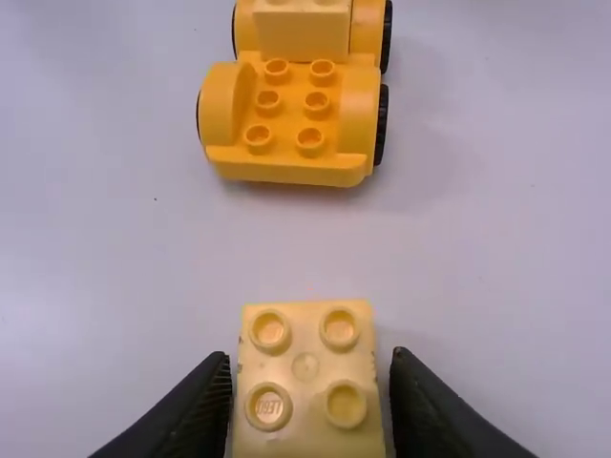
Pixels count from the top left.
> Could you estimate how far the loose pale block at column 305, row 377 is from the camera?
3.3 inches
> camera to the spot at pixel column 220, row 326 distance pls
4.4 inches
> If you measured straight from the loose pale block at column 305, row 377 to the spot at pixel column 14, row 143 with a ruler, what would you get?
6.2 inches
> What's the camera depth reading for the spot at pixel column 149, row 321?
4.5 inches
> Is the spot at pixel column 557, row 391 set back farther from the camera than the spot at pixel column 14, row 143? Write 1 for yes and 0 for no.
0
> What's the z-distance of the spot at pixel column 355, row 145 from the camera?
4.4 inches
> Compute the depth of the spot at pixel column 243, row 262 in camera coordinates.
4.7 inches
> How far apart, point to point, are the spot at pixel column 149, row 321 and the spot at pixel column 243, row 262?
1.3 inches
